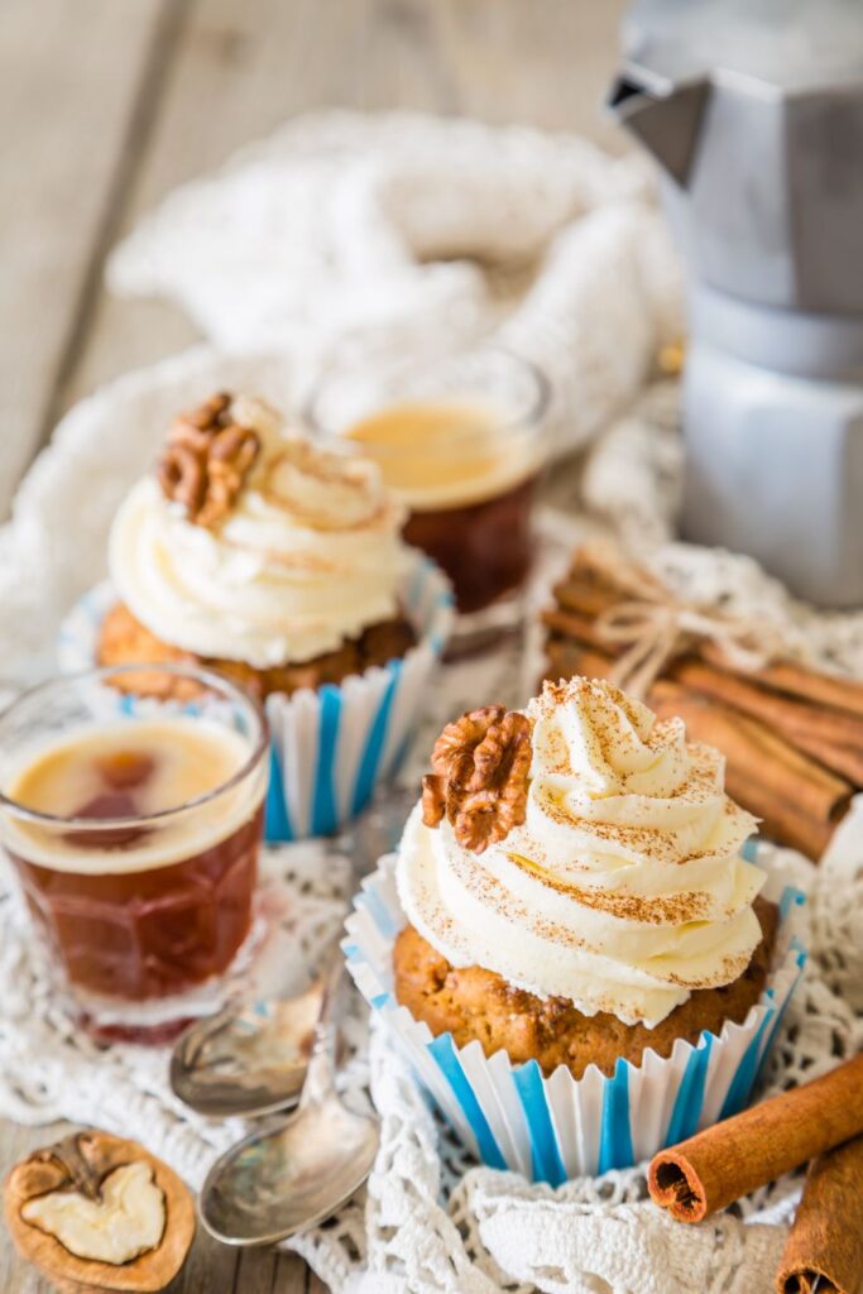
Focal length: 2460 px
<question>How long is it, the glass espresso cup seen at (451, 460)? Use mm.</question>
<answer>approx. 61 millimetres</answer>
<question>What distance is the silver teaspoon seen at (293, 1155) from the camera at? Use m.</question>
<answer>approx. 0.449 metres</answer>
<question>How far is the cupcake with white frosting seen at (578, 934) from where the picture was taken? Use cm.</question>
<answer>approx. 42.4 centimetres</answer>
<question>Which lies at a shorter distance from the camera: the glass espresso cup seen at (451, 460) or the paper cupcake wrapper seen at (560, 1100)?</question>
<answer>the paper cupcake wrapper</answer>
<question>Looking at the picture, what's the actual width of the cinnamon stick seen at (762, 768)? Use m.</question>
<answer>approx. 0.015 metres</answer>
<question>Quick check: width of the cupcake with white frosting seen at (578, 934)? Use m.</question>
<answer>approx. 0.077 metres</answer>
